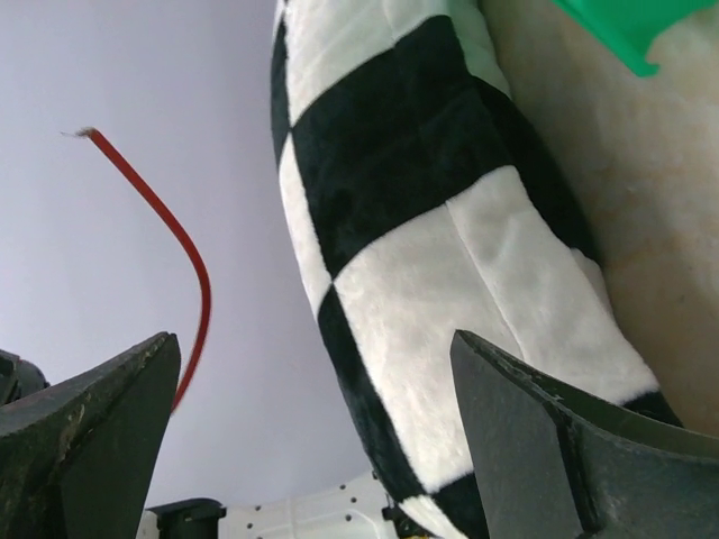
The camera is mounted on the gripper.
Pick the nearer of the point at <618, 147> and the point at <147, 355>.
point at <147, 355>
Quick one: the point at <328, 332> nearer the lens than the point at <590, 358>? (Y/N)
N
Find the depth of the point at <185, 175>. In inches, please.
30.2
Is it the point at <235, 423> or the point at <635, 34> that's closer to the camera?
point at <635, 34>
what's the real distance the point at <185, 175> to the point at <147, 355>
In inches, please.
28.0
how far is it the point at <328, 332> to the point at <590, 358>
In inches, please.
7.5
